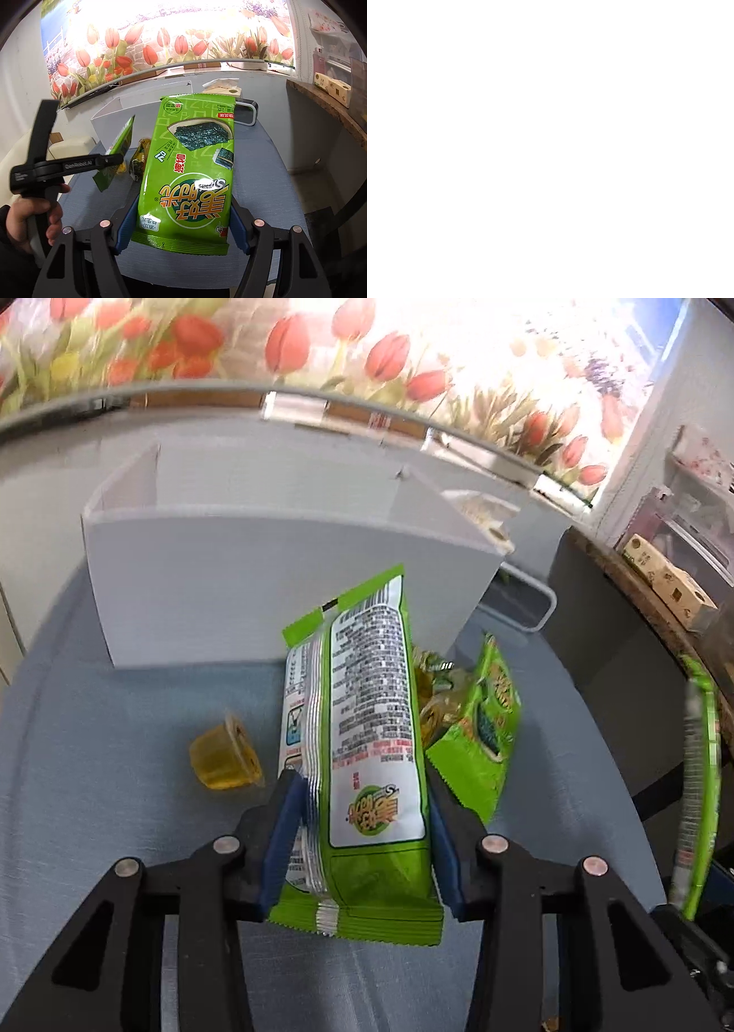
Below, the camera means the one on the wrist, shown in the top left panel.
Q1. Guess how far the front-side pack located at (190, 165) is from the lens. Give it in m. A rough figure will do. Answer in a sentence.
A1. In camera coordinates, the front-side pack located at (190, 165) has a depth of 0.11 m.

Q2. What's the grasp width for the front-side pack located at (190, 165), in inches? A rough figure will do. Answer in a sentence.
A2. From the image, the width of the front-side pack located at (190, 165) is estimated at 3 in.

